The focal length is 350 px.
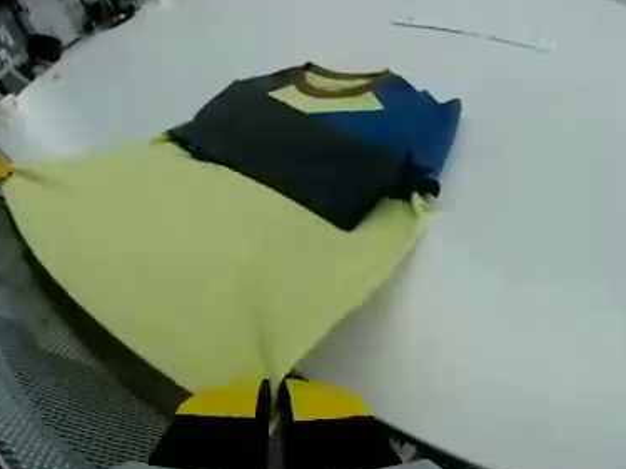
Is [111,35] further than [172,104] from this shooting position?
Yes

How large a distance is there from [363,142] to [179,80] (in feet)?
1.439

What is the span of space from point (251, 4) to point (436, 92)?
0.715 m

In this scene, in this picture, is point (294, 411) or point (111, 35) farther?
point (111, 35)

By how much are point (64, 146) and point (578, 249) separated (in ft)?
2.606

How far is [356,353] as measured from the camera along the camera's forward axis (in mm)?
231

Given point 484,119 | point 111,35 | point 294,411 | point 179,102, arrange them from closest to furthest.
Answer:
point 294,411 → point 484,119 → point 179,102 → point 111,35

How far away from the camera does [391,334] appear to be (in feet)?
0.768

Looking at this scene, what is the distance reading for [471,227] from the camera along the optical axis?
272 mm

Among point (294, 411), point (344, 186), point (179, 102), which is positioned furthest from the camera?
point (179, 102)

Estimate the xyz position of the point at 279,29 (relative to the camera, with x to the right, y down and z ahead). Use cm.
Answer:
(-5.9, -41.9, 63.4)

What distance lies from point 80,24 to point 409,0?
652.5cm

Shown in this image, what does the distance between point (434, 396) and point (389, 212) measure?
143mm

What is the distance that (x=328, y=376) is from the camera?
226 millimetres

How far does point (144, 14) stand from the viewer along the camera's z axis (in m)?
1.263

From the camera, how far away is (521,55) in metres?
0.420

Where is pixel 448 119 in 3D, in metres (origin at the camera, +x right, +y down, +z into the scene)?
(0.141, -0.116, 0.332)

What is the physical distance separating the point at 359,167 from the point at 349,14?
50.5 centimetres

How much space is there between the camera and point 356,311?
9.80 inches

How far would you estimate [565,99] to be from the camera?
13.53 inches

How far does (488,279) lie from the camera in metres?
0.241

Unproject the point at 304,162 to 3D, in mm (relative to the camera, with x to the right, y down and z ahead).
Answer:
(-7, -64, 310)

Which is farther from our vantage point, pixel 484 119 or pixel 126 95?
pixel 126 95
